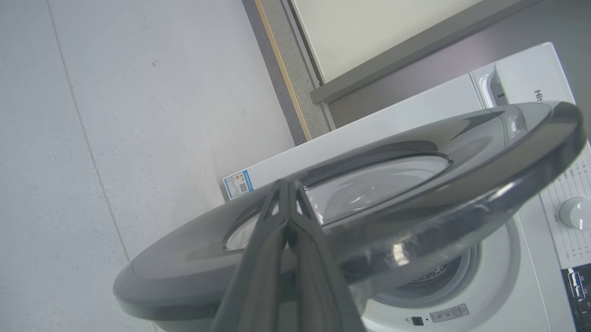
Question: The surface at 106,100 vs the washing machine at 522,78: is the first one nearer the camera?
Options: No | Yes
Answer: No

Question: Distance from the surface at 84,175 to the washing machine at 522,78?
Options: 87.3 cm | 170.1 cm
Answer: 87.3 cm

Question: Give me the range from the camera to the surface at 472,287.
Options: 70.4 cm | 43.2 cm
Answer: 43.2 cm

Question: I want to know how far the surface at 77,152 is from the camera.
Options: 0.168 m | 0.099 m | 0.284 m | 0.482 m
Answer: 0.482 m

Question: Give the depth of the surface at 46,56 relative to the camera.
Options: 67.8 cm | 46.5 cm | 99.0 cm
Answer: 46.5 cm

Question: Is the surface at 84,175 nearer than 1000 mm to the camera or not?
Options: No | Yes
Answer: Yes

